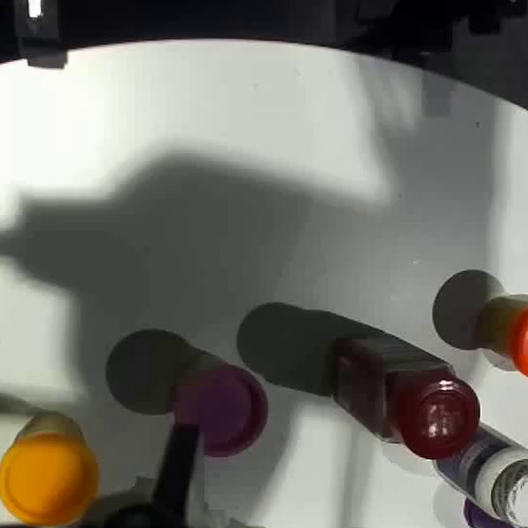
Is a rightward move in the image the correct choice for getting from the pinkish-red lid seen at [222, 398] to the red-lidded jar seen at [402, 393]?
yes
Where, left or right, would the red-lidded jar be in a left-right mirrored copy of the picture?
left
